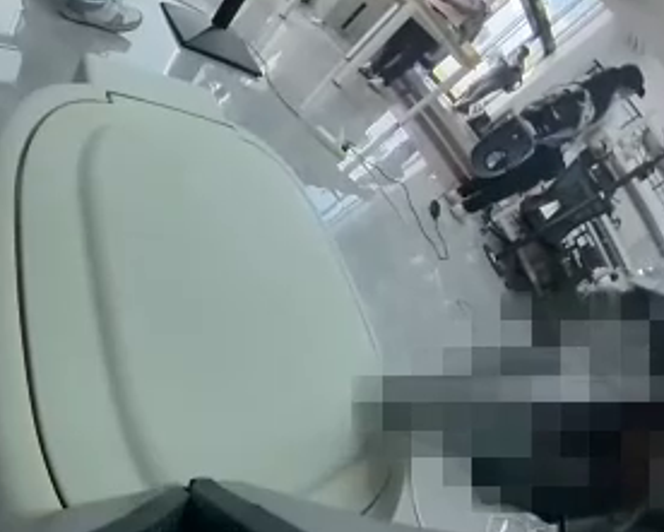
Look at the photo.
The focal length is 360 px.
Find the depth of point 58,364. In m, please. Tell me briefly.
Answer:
It's about 0.090 meters away.
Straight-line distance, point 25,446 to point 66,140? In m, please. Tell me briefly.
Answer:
That's roughly 0.125 meters.
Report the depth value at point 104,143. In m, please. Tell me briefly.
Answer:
0.136 meters.
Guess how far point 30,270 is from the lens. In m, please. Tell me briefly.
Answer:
Somewhere near 0.094 meters.
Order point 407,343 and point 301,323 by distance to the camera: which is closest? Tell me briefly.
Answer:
The nearer one is point 301,323.
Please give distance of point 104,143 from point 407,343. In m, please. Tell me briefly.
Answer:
Roughly 1.152 meters.
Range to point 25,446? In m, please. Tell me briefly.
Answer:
Roughly 0.074 meters from the viewpoint.
